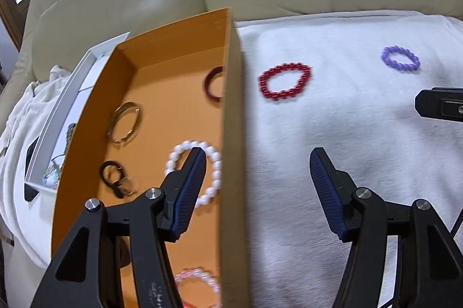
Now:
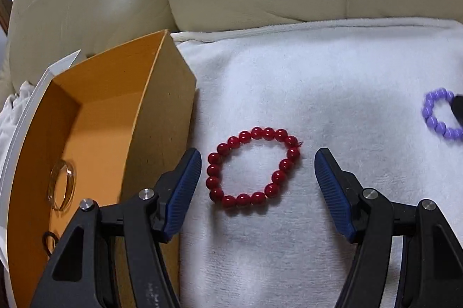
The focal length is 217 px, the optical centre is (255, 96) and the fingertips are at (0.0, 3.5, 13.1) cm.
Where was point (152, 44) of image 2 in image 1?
[217, 16]
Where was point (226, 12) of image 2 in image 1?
[251, 7]
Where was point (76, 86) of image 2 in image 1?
[138, 52]
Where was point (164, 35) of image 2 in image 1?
[229, 9]
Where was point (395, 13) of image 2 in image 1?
[367, 7]
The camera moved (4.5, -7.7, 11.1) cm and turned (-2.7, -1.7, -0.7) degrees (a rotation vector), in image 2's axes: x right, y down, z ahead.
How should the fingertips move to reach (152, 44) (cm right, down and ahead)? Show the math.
Same point in image 1: (217, 16)
Lens distortion: too large to triangulate
Estimated depth ≈ 16.1 cm
Right of the camera ≈ -8.5 cm
Down from the camera ≈ -4.3 cm
Offset = (right, down, depth) - fingertips = (-8.5, -4.3, 16.1) - (0.0, 3.5, 13.1) = (-8.5, -7.8, 3.0) cm
Between the fingers? no
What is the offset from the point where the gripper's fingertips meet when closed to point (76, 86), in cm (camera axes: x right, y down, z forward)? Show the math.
Same point in image 1: (138, 52)
Lens distortion: too large to triangulate
Estimated depth ≈ 19.9 cm
Right of the camera ≈ -22.1 cm
Down from the camera ≈ -1.2 cm
Offset = (right, down, depth) - fingertips = (-22.1, -1.2, 19.9) - (0.0, 3.5, 13.1) = (-22.1, -4.7, 6.8) cm
Between the fingers? no
